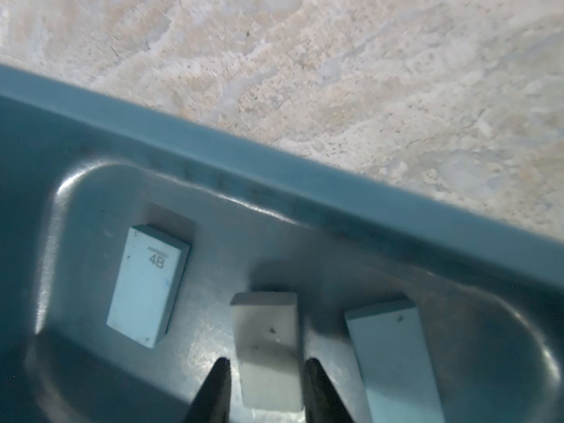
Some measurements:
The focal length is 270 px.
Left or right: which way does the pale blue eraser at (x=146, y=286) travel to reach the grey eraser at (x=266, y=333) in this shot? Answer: right
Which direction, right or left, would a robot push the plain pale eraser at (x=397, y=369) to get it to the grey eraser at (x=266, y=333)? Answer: left
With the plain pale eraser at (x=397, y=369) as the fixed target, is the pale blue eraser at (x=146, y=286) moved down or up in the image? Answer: down
